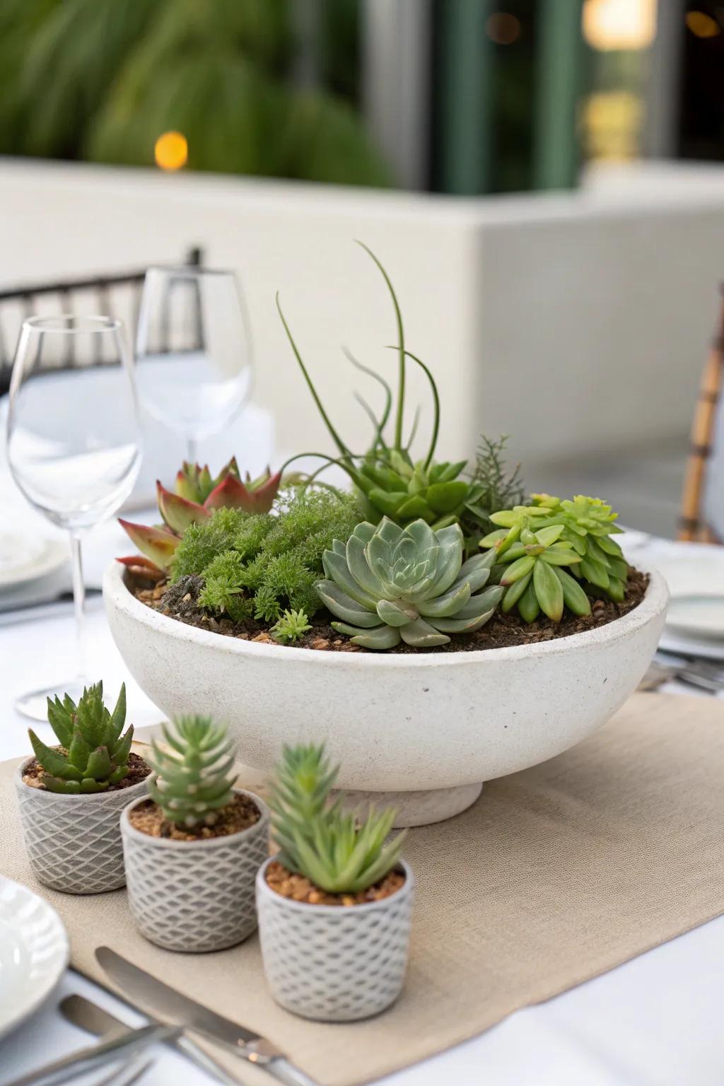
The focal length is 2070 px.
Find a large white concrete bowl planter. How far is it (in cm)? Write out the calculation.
Location: (394, 697)
Edge pixels: (133, 676), (616, 706)
Size in pixels = √((616 − 133)² + (706 − 676)²) = 484 px
True size ≈ 24.1 cm
Depth = focal length × true size / size in pixels = 2070 × 24.1 / 484 = 103.1 cm
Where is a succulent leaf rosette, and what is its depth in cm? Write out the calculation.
Location: (406, 585)
Edge pixels: (319, 582), (502, 591)
Size in pixels = √((502 − 319)² + (591 − 582)²) = 183 px
True size ≈ 9.3 cm
Depth = focal length × true size / size in pixels = 2070 × 9.3 / 183 = 105.2 cm
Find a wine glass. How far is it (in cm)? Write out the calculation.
Location: (73, 439)
Edge pixels: (44, 719), (76, 318)
Size in pixels = √((76 − 44)² + (719 − 318)²) = 402 px
True size ≈ 24.0 cm
Depth = focal length × true size / size in pixels = 2070 × 24.0 / 402 = 123.6 cm
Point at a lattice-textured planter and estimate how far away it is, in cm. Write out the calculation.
Location: (194, 884)
Edge pixels: (129, 901), (268, 854)
Size in pixels = √((268 − 129)² + (901 − 854)²) = 147 px
True size ≈ 6.8 cm
Depth = focal length × true size / size in pixels = 2070 × 6.8 / 147 = 95.8 cm
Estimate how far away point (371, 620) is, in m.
1.055
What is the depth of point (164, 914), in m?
0.959
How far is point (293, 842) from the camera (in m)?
0.904
